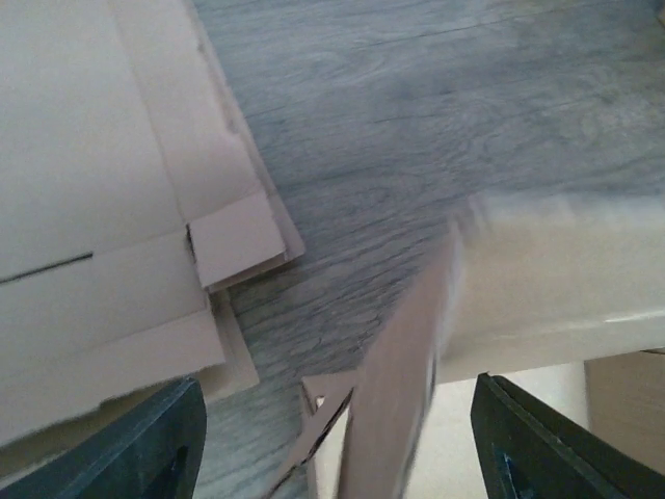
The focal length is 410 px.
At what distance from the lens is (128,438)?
0.215 ft

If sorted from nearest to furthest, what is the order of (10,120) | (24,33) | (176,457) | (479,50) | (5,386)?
(176,457) < (5,386) < (10,120) < (24,33) < (479,50)

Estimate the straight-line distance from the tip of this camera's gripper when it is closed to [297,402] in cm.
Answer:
17.7

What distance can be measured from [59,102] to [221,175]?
5.39 inches

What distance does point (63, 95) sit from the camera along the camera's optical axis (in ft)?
0.993

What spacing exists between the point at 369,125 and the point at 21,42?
282 millimetres

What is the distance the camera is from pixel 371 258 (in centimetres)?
30.9

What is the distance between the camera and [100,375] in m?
0.209

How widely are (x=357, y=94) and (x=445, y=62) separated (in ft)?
0.358

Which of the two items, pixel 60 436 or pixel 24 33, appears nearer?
pixel 60 436

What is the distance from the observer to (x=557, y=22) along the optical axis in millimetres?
472

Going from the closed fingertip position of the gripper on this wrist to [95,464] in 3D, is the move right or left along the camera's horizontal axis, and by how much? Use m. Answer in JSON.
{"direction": "left", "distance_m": 0.036}

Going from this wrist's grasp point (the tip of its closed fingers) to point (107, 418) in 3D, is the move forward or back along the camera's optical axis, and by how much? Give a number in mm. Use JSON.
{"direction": "forward", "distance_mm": 102}

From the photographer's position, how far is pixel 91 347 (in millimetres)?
240

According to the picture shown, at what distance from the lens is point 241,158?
0.294 metres

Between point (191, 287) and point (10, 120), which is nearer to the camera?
point (191, 287)

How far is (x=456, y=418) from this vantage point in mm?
268

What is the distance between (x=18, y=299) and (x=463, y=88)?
40.3 cm

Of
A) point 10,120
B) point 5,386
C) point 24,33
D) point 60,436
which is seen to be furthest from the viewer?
point 24,33

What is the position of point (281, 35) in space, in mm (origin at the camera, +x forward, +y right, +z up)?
(382, -53, 205)

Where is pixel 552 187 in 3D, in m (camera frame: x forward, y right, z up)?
(0.371, 0.198, 0.060)

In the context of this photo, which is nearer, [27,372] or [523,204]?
[27,372]

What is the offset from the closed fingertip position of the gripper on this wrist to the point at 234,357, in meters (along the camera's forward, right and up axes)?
(0.149, -0.062, -0.028)

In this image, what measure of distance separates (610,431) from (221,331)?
0.863 feet

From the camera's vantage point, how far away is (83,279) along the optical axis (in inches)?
10.06

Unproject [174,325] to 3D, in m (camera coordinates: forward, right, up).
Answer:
(0.247, -0.099, -0.044)

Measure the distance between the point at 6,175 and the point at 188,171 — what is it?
118mm
